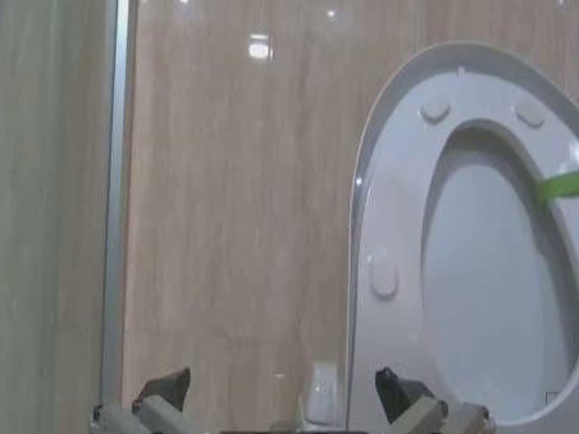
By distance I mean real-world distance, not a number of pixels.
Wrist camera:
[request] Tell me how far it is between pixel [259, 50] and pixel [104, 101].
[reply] 342 millimeters
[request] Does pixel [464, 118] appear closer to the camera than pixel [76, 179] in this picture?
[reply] Yes
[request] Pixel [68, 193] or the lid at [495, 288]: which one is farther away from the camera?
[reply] Pixel [68, 193]
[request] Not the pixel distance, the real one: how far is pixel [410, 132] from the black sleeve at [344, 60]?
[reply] Black sleeve not found
